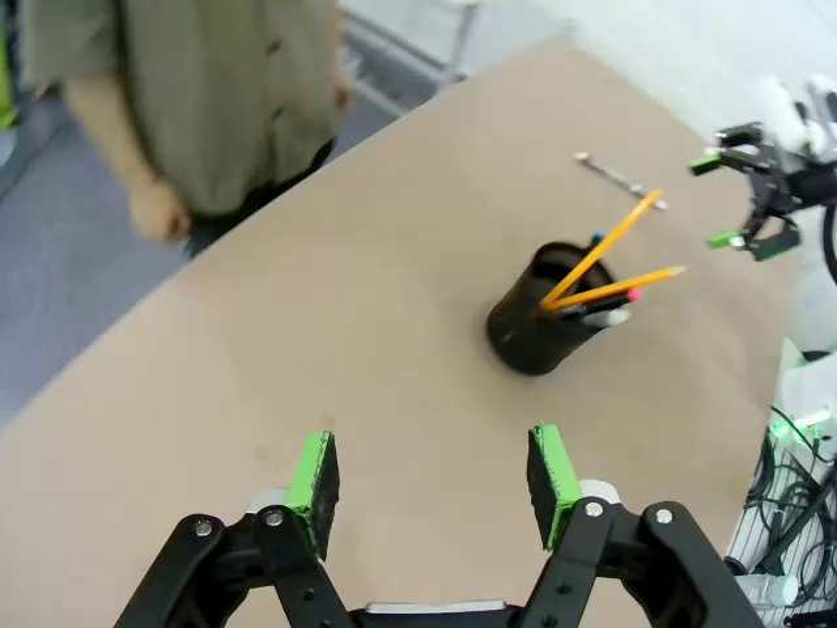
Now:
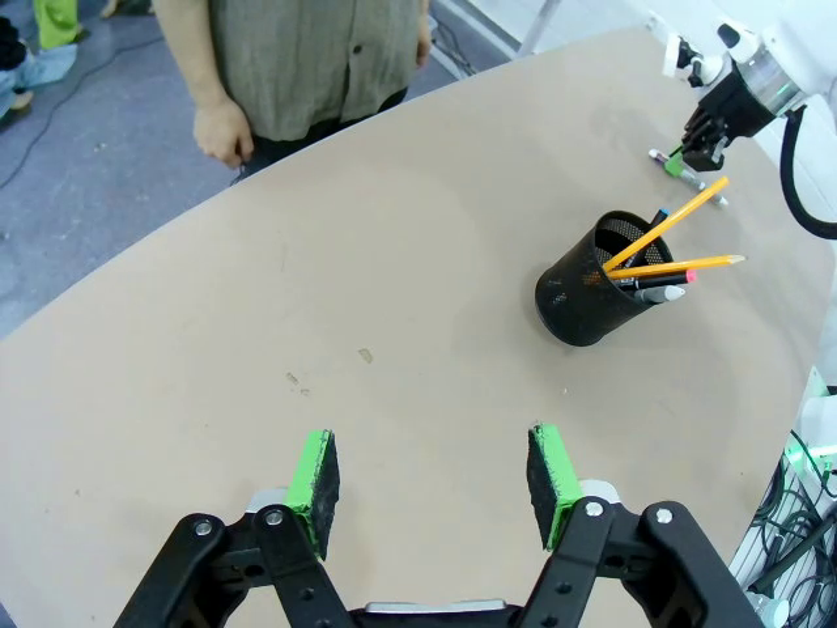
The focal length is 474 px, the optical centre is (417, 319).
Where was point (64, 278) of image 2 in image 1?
[35, 368]
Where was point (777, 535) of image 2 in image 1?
[776, 511]
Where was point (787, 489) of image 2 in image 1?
[779, 465]
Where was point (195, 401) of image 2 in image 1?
[172, 494]
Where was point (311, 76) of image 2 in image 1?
[238, 144]
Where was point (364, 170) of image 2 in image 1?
[298, 239]
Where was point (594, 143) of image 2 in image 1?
[525, 167]
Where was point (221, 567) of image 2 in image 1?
on the gripper
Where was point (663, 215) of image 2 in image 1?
[599, 238]
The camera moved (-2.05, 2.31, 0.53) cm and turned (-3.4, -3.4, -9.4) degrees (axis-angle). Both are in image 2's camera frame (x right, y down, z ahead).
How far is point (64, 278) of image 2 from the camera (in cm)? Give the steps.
Same point in image 1: (35, 368)
Lens distortion: too large to triangulate
Estimated depth ~ 117.2 cm
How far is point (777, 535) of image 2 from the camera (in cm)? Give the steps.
Same point in image 1: (776, 511)
Lens distortion: too large to triangulate
Estimated depth ~ 54.7 cm
